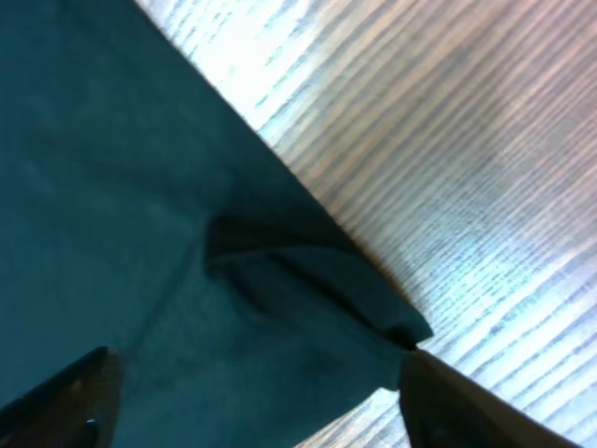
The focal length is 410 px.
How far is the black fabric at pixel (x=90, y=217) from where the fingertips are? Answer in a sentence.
That's about 135 mm.

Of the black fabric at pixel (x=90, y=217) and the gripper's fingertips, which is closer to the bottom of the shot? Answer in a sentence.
The gripper's fingertips are closer to the bottom edge than the black fabric at pixel (x=90, y=217).

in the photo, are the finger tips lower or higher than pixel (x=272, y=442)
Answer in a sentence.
In the photo, the finger tips appear higher than pixel (x=272, y=442).

